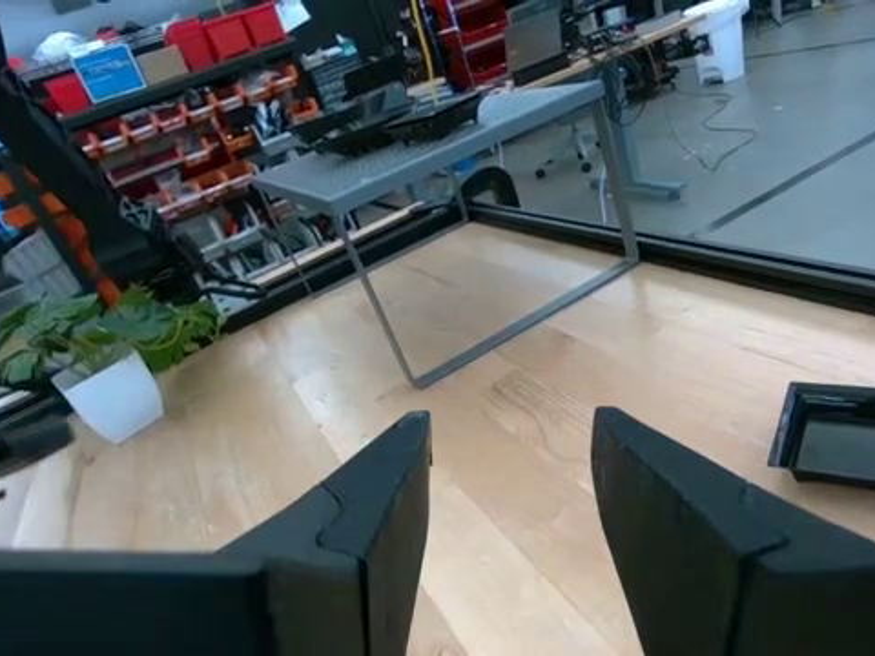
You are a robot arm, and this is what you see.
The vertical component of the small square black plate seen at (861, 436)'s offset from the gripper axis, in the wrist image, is 0.083 metres down.
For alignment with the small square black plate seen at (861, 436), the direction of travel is right.
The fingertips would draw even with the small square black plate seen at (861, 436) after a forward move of 0.138 metres.
